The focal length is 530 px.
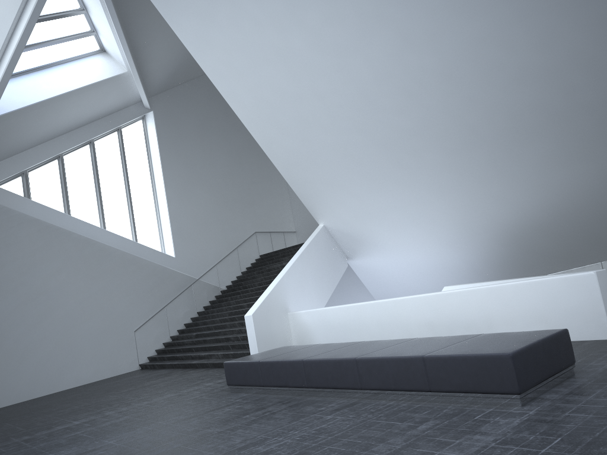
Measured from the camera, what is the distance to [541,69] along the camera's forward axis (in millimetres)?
8601

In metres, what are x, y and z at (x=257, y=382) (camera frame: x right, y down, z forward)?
(-0.79, 2.66, 9.02)

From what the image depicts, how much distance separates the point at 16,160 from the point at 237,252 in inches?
388

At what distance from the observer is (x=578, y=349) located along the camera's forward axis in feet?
26.2

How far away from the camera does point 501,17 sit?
8.15 m

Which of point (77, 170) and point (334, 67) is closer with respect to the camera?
point (334, 67)

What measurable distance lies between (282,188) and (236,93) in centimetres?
1357

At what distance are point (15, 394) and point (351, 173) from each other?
10.9 m

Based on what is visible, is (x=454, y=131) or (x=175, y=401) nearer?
(x=175, y=401)

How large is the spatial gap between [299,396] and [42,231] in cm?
1114

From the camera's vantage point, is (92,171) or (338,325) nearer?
(338,325)

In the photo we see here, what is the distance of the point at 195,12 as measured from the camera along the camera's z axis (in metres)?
11.6

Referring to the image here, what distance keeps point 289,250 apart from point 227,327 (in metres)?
6.06

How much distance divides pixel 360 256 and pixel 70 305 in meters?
9.68

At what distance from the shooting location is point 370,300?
932 inches

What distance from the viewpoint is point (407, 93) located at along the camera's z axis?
34.8ft

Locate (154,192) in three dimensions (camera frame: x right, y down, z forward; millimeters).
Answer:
(-5825, -1355, 20538)

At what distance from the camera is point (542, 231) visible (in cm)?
1236

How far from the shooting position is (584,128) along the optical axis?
9.19m

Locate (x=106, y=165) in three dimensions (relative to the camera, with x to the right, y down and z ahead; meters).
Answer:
(-7.11, -2.24, 19.03)

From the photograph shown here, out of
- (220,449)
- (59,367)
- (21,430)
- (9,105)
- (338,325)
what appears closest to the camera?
(220,449)

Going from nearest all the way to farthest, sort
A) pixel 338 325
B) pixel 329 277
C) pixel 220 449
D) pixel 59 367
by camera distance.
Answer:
pixel 220 449 < pixel 338 325 < pixel 59 367 < pixel 329 277

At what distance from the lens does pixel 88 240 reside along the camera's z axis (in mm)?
17027
